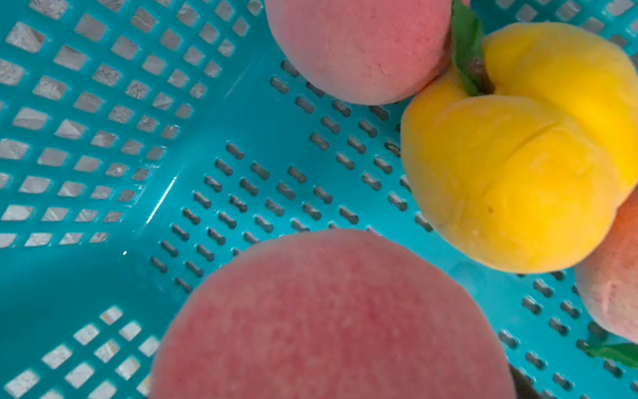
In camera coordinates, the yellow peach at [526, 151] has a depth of 0.102 m.
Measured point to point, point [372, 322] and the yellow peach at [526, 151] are 0.066 m apart.
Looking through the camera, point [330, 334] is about 0.067 m away.
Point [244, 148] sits 0.187 m from the camera.
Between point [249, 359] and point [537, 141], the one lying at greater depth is point [537, 141].
